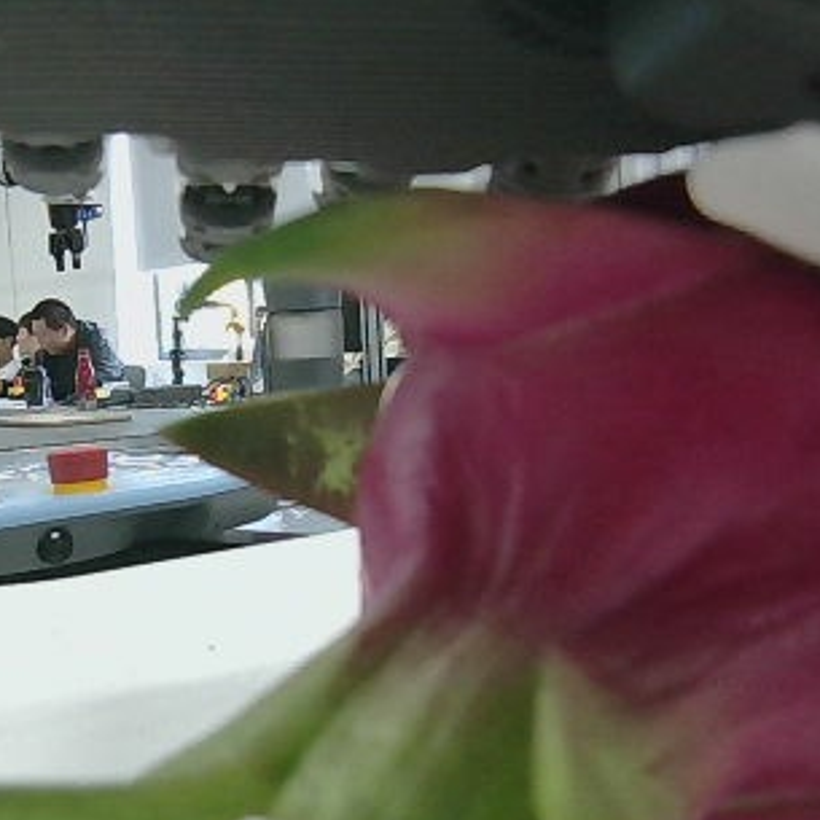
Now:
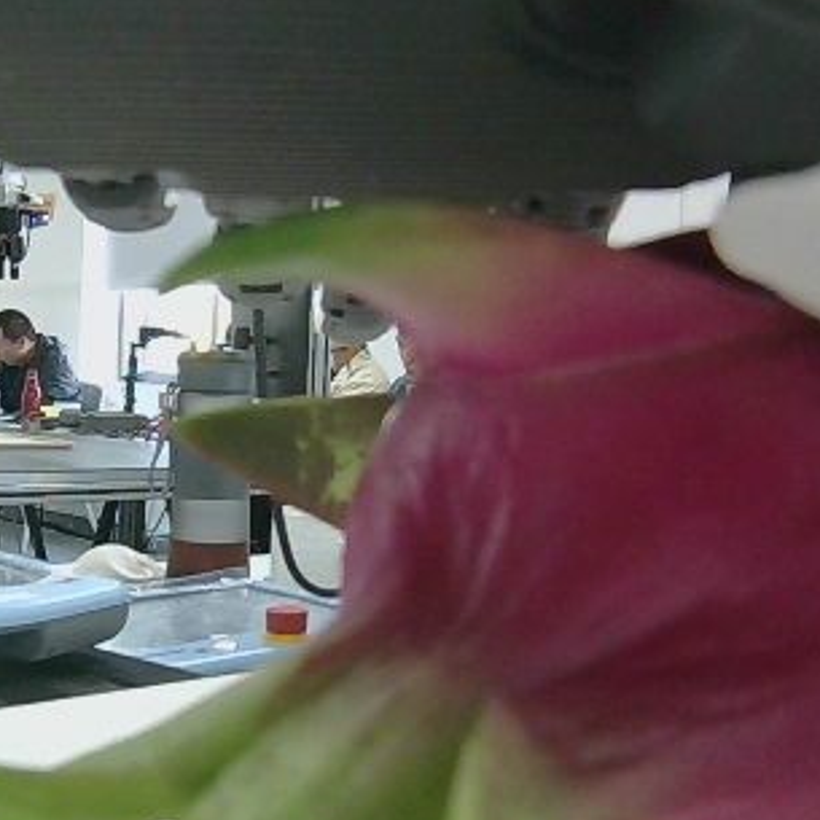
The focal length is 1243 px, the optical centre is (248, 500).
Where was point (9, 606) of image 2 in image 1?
[171, 483]
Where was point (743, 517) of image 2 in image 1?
moved
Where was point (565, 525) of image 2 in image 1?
moved
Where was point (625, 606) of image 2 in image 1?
moved
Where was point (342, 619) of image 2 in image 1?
moved
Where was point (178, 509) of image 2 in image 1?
hidden
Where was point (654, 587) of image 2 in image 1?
moved
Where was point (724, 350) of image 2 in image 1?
moved
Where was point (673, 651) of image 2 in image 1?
moved
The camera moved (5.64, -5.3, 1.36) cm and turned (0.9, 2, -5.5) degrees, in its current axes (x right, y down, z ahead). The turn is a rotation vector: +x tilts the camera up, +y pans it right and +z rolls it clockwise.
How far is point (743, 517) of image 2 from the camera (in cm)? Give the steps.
Same point in image 1: it moved, so can't triangulate
Estimated depth: about 9.4 cm
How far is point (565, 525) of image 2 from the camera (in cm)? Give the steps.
Same point in image 1: it moved, so can't triangulate
Estimated depth: about 9.8 cm
